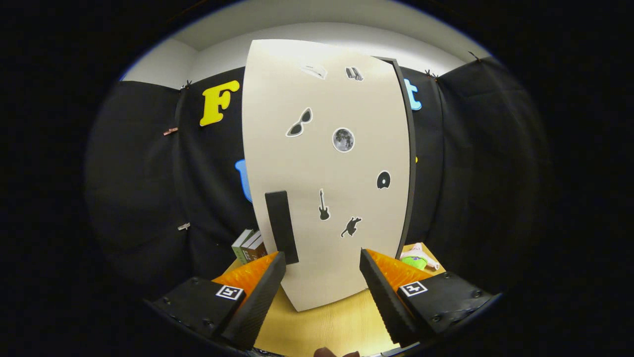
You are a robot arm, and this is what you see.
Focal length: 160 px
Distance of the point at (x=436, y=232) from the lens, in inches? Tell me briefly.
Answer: The camera is 40.5 inches from the point at (x=436, y=232).
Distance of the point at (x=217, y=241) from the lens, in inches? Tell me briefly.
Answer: The camera is 33.2 inches from the point at (x=217, y=241).
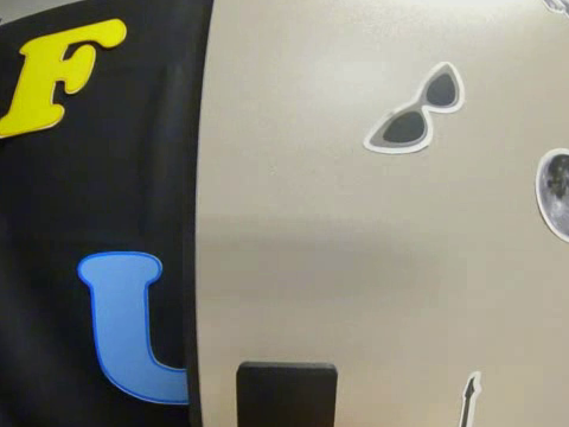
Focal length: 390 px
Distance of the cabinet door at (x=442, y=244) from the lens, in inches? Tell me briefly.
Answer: The camera is 5.6 inches from the cabinet door at (x=442, y=244).
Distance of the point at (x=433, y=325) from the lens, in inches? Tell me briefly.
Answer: The camera is 5.4 inches from the point at (x=433, y=325).
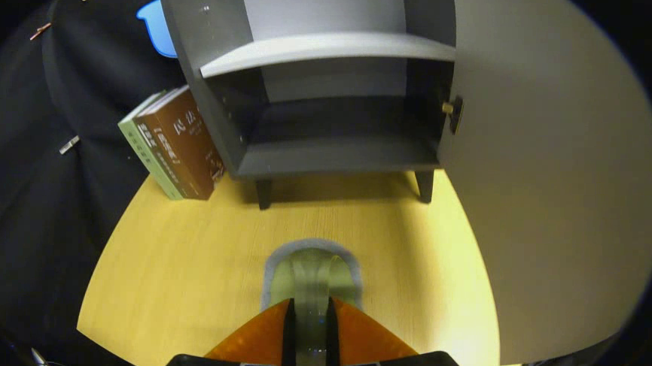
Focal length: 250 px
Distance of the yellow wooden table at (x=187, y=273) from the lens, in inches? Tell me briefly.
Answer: The camera is 15.1 inches from the yellow wooden table at (x=187, y=273).
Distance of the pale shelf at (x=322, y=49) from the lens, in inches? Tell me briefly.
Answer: The camera is 9.9 inches from the pale shelf at (x=322, y=49).
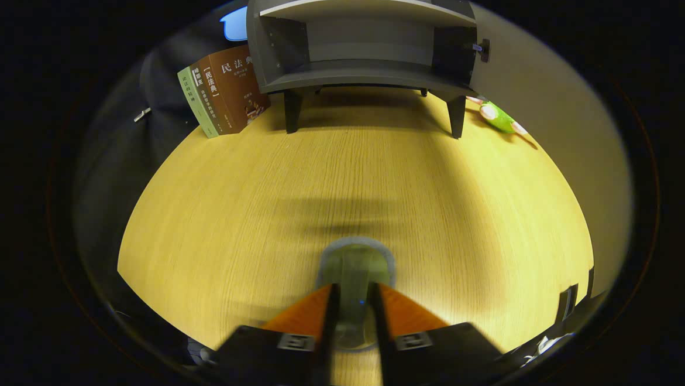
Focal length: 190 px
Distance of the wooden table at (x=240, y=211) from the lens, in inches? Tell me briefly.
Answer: The camera is 9.6 inches from the wooden table at (x=240, y=211).
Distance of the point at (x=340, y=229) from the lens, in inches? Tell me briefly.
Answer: The camera is 8.4 inches from the point at (x=340, y=229).
